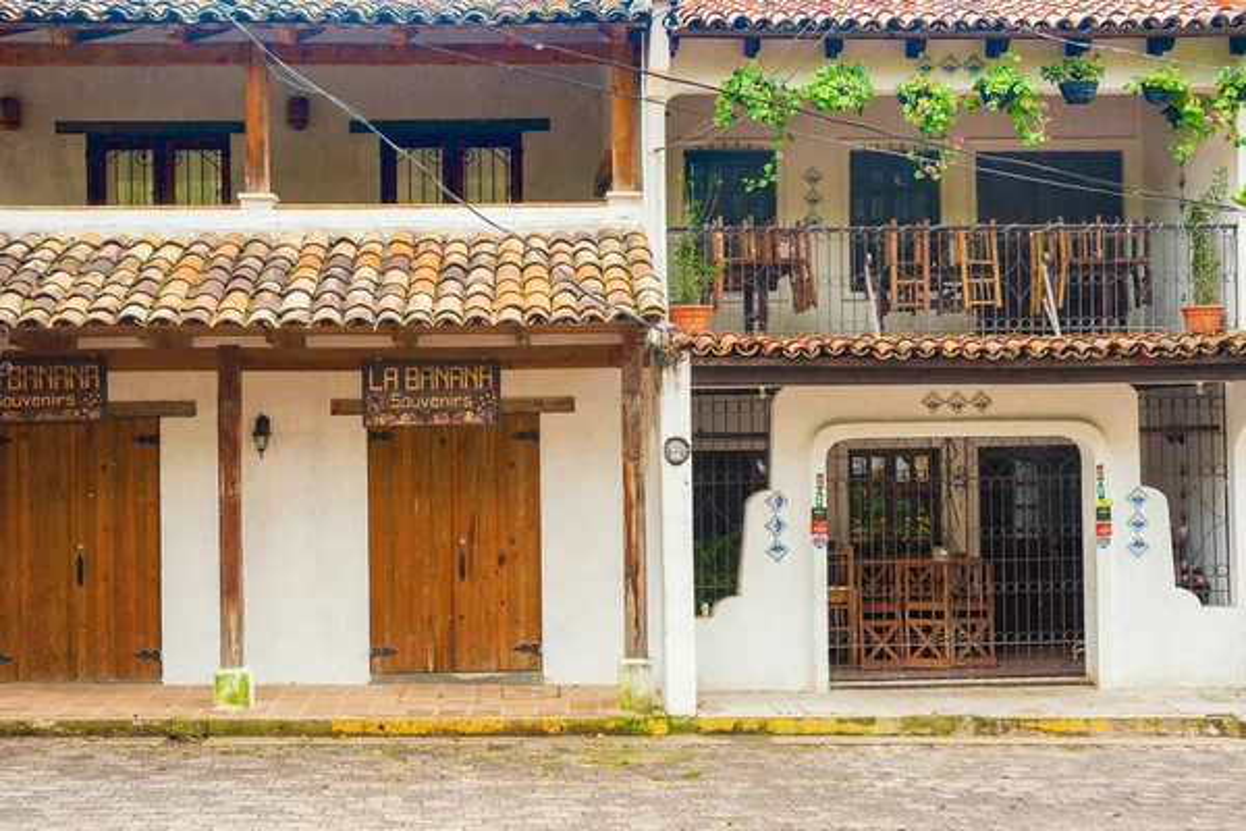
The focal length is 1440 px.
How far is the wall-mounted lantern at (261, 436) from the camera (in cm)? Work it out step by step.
Endpoints: (268, 416), (259, 456)
True size: about 37.8 cm
Apparent size = sqrt((268 - 259)^2 + (456 - 416)^2) = 41 px
Distance = focal length * true size / apparent size = 1440 * 37.8 / 41 = 1327.6 cm
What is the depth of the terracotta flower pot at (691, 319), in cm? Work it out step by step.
Endpoints: (669, 314), (713, 314)
True size: about 39.3 cm
Apparent size = 713 - 669 = 44 px
Distance = focal length * true size / apparent size = 1440 * 39.3 / 44 = 1286.2 cm
